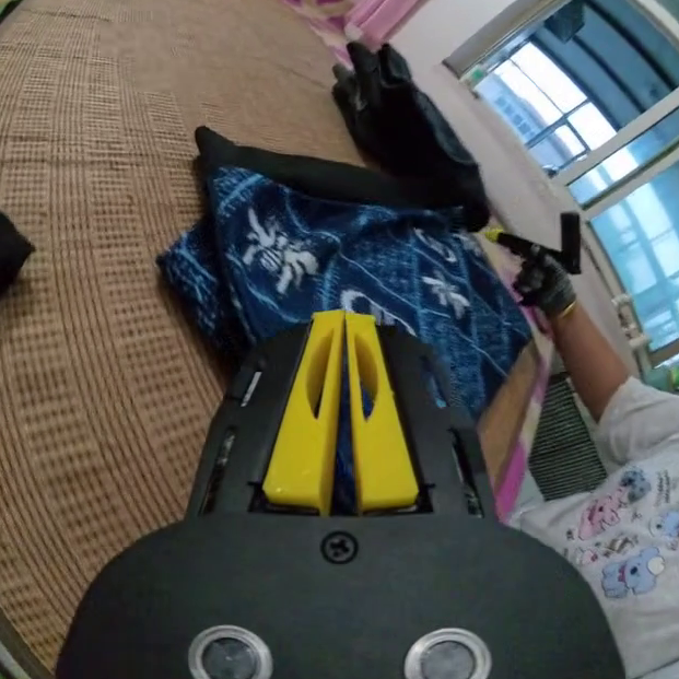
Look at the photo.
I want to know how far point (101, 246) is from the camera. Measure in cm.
17.2 centimeters
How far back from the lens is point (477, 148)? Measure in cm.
118.2 centimeters
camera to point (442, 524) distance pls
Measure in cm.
5.2 centimeters
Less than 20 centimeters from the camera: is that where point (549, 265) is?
No
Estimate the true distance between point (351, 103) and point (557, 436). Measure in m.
1.544 meters
